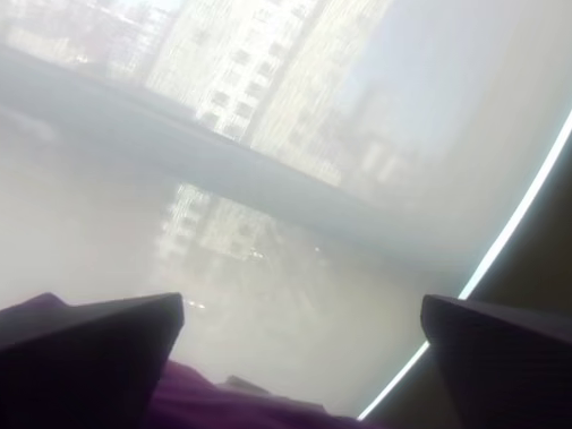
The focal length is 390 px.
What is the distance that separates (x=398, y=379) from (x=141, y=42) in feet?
2.265

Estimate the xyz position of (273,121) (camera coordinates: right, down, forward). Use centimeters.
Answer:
(-1.4, -10.3, 42.5)

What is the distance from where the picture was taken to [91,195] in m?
0.404

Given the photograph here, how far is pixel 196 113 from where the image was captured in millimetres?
401

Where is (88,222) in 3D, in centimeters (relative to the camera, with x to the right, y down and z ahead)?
(-23.0, 1.0, 41.4)

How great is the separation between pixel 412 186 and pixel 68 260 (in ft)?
1.481

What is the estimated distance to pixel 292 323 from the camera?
0.545 metres

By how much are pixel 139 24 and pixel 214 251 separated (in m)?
0.278

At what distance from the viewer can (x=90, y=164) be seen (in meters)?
0.392

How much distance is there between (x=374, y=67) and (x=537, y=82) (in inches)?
10.82

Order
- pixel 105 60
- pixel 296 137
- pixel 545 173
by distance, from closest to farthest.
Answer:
pixel 105 60 < pixel 296 137 < pixel 545 173

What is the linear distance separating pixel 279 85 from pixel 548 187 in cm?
47.3

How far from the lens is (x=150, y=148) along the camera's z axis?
0.404 meters

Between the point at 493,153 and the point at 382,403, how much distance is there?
1.689 feet

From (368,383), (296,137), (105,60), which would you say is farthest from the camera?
(368,383)

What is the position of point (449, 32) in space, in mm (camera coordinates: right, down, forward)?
(200, -226, 413)

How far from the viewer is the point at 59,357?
0.175 feet

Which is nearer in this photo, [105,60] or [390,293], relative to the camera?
[105,60]

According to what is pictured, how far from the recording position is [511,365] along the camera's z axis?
0.062 metres

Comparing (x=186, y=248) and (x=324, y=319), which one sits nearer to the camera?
(x=186, y=248)

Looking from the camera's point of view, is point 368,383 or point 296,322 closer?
point 296,322

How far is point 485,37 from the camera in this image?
42.3 cm

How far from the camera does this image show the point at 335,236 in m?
0.505
